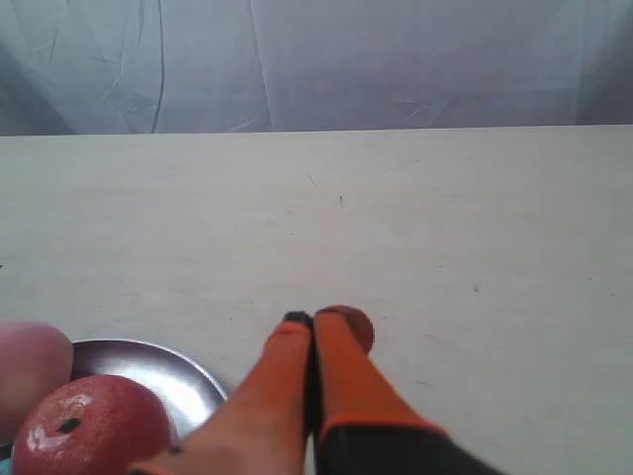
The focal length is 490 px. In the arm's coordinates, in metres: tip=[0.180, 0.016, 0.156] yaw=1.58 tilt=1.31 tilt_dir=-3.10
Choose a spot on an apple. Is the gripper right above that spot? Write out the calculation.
Apple: at (90, 430)
Spot straight below the gripper: below the image
Gap right in the image ≈ -0.121 m
Gap up in the image ≈ 0.056 m
Image right, in the arm's axes = (cos(yaw), sin(yaw)) = (cos(1.58), sin(1.58)) = (-0.009, 1.000)
Image up, in the arm's axes = (-sin(yaw), cos(yaw)) = (-1.000, -0.009)
Move = gap right * image right + gap up * image up = -0.121 * (-0.009, 1.000) + 0.056 * (-1.000, -0.009) = (-0.055, -0.122) m
Target = tip + move = (0.180, 0.016) + (-0.055, -0.122) = (0.125, -0.106) m
Length of the move = sqrt((-0.055)^2 + (-0.122)^2) = 0.134 m
Lined up (within 0.02 m)? 0.134 >= 0.02, so no
